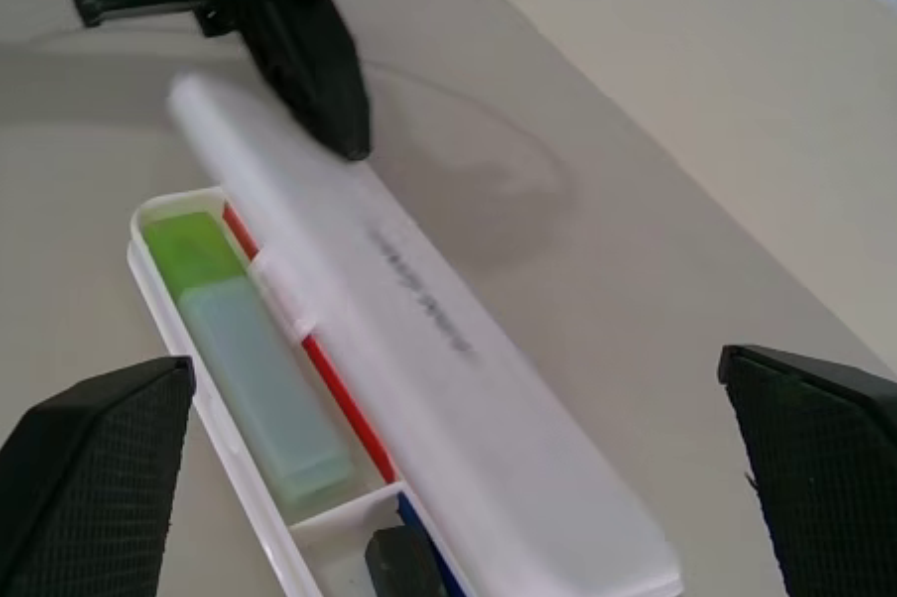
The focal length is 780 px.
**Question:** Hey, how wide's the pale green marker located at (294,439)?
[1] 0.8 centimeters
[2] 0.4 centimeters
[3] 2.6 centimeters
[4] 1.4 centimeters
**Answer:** [3]

